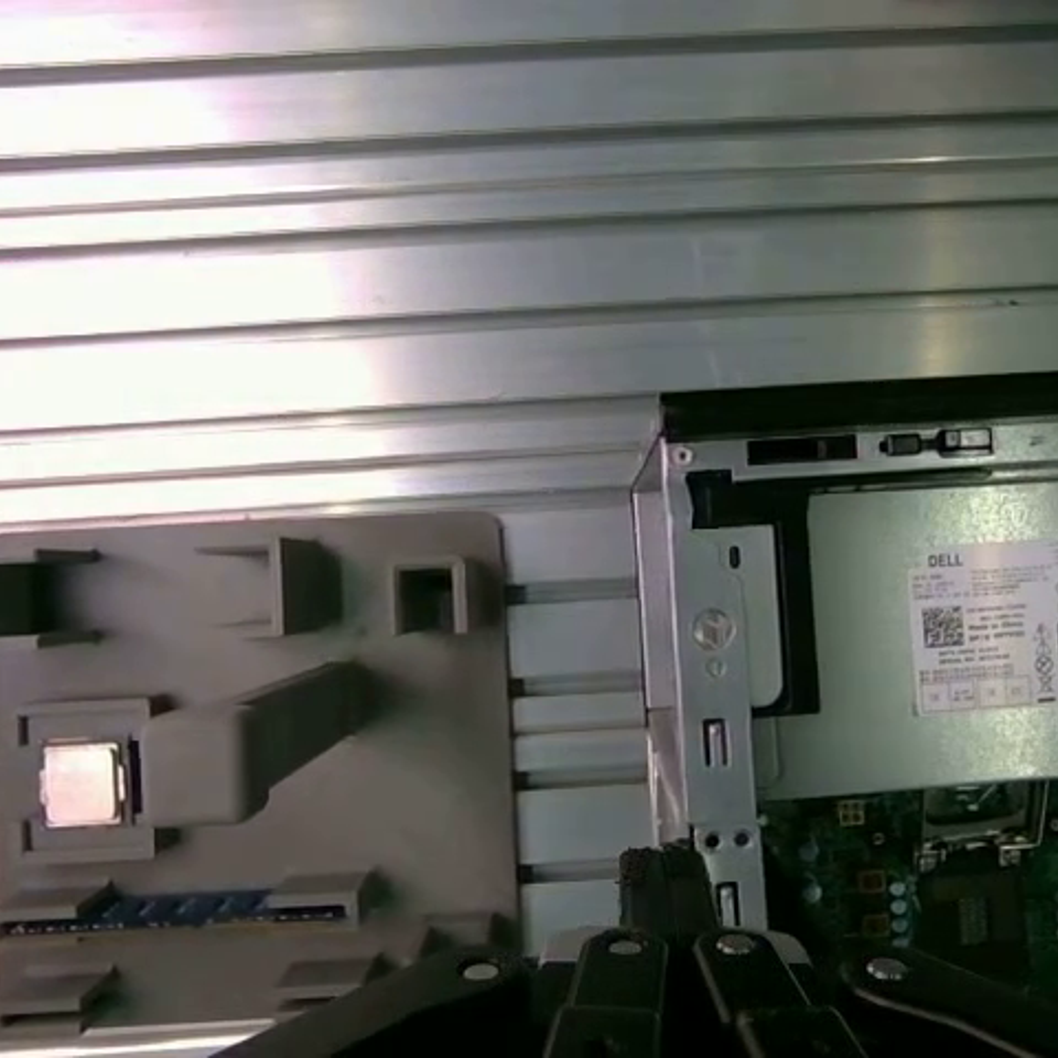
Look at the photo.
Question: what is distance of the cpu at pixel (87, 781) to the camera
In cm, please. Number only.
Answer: 35.1

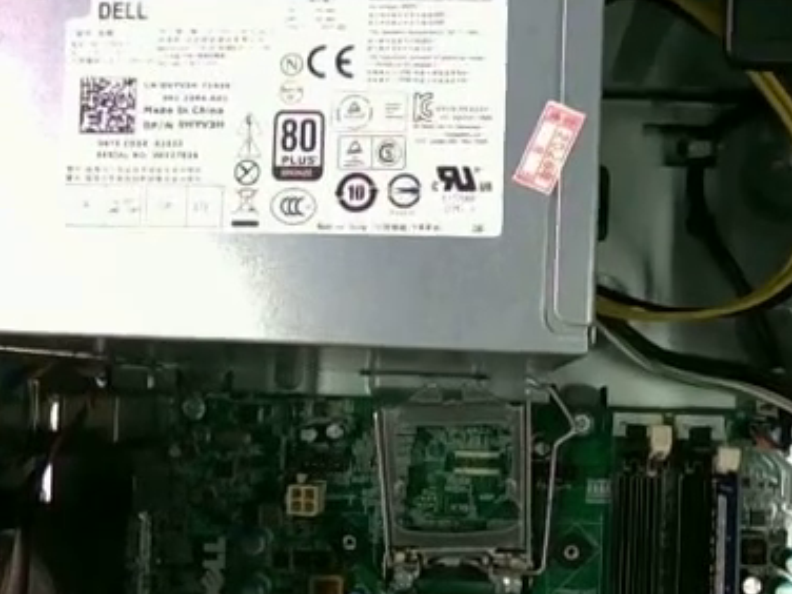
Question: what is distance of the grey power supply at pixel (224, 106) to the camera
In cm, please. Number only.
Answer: 14.3

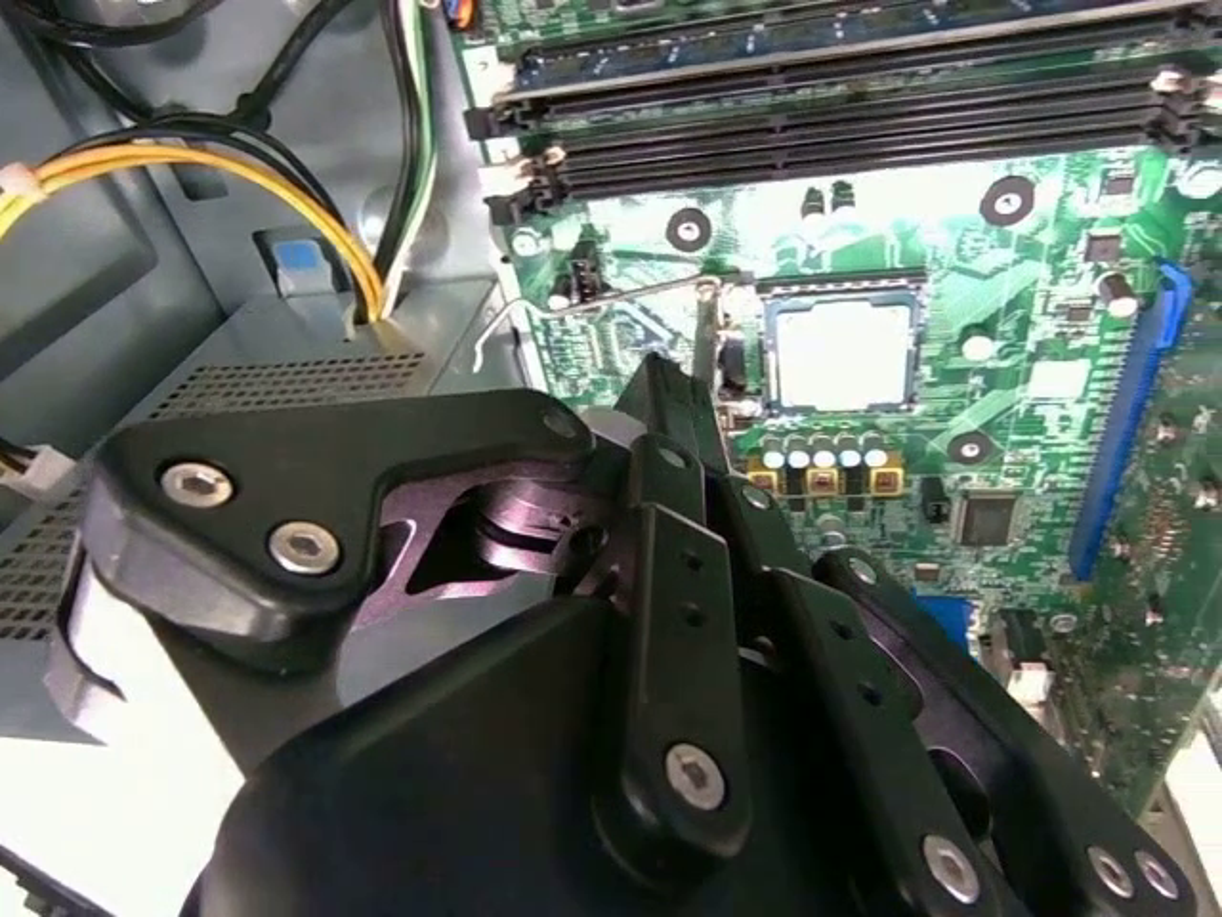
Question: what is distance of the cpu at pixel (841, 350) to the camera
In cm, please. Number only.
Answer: 20.2

